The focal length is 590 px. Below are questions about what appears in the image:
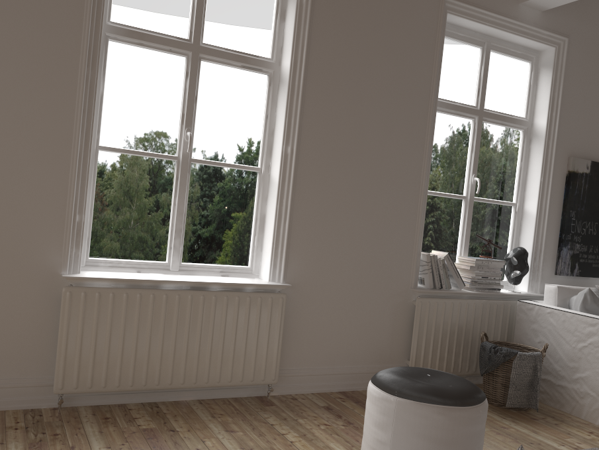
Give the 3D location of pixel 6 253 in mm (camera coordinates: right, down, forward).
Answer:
(-1394, 136, 2785)

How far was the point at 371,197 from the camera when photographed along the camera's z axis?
12.2ft

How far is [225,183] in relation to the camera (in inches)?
137

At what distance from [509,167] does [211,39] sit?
8.17 ft

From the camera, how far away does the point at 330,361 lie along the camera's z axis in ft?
12.0

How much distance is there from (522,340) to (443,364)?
597 mm

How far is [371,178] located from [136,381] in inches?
72.2

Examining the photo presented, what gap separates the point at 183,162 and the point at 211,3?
926 millimetres

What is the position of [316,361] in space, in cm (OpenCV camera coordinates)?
(11, 84, 361)

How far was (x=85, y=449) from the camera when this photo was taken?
2.47 meters

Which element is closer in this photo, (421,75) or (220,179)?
(220,179)

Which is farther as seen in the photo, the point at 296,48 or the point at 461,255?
the point at 461,255

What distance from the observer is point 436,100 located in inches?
155

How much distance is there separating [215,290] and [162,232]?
17.9 inches

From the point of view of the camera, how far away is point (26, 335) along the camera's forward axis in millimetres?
2846

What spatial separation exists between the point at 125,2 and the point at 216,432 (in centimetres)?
228

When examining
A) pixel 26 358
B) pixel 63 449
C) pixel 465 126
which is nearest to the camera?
pixel 63 449

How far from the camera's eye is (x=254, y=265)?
3.57 m

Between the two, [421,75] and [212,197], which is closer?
[212,197]

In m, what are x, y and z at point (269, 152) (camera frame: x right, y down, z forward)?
(-0.19, -0.44, 3.57)

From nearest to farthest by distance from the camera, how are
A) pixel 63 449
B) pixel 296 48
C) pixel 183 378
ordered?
pixel 63 449 < pixel 183 378 < pixel 296 48

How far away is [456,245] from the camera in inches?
171

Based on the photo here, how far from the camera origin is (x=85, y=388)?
2.92 meters
